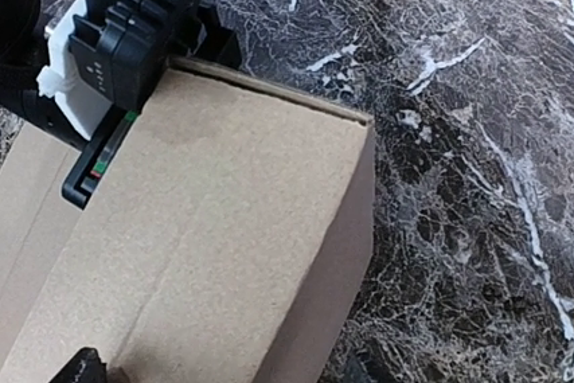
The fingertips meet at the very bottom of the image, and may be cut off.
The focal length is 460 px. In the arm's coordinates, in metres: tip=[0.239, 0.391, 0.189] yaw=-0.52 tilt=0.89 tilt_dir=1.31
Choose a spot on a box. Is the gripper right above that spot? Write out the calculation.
Box: at (211, 265)
Spot straight below the gripper: (225, 373)
Offset right in the image: about -0.003 m
Offset up in the image: about 0.025 m
Image right, in the arm's axes = (cos(yaw), sin(yaw)) = (cos(-0.52), sin(-0.52)) = (0.868, -0.497)
Image up, in the arm's axes = (-sin(yaw), cos(yaw)) = (0.497, 0.868)
Move = offset right * image right + offset up * image up = -0.003 * (0.868, -0.497) + 0.025 * (0.497, 0.868) = (0.010, 0.023) m
Target = tip + move = (0.239, 0.391) + (0.010, 0.023) = (0.249, 0.414) m
Distance to move = sqrt(0.010^2 + 0.023^2) = 0.025 m
Lined up (within 0.02 m)? 0.025 >= 0.02, so no
